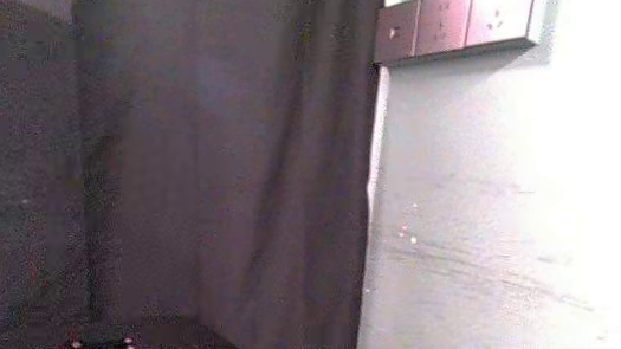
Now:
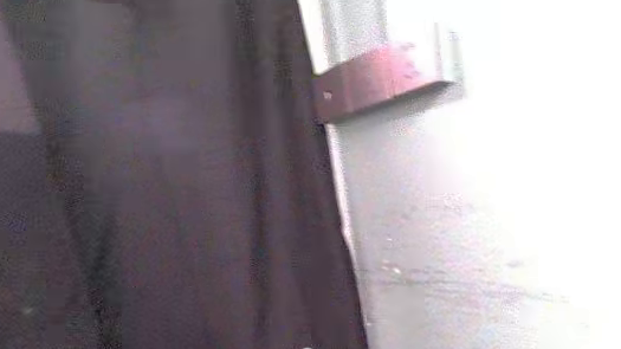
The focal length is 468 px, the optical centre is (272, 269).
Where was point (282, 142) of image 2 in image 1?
[328, 72]
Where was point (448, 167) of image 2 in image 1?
[503, 139]
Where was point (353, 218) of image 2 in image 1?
[381, 175]
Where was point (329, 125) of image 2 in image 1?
[383, 67]
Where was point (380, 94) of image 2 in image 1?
[452, 41]
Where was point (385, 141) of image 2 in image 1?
[440, 97]
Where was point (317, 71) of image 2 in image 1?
[388, 3]
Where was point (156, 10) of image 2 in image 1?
out of view
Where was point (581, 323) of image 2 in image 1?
[600, 335]
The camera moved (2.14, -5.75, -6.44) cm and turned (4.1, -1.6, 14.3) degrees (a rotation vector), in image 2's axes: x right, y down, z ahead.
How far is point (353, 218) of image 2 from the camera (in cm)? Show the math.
Same point in image 1: (381, 175)
Lens distortion: small
Without the rotation = (381, 175) rotated by (-4.1, 1.6, -14.3) degrees = (371, 183)
Parallax in y = 183 − 218 = -35 px
Pixels from centre = 183 − 269 = -86 px
Depth = (focal length × move down − pixels from centre × move ahead) ÷ parallax = (468 × (-5.75) − (-86) × (-6.44)) ÷ (-35) = (-2691 − 553.84) ÷ (-35) = -3244.84 ÷ (-35) = 92.7 cm
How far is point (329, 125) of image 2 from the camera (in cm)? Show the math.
Same point in image 1: (383, 67)
Lens distortion: small
Without the rotation = (383, 67) rotated by (-4.1, 1.6, -14.3) degrees = (345, 82)
Parallax in y = 82 − 125 = -43 px
Pixels from centre = 82 − 269 = -187 px
Depth = (focal length × move down − pixels from centre × move ahead) ÷ parallax = (468 × (-5.75) − (-187) × (-6.44)) ÷ (-43) = (-2691 − 1204.28) ÷ (-43) = -3895.28 ÷ (-43) = 90.6 cm
